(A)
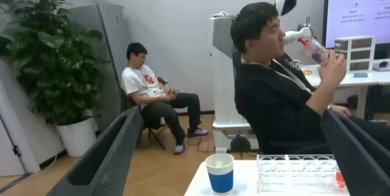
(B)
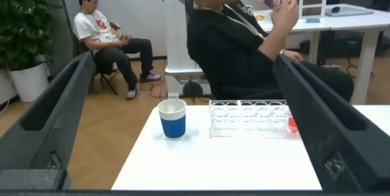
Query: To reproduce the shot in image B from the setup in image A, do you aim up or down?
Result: down
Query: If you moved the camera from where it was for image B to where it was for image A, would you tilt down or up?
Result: up
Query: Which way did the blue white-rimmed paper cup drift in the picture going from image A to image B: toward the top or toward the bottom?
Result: toward the top
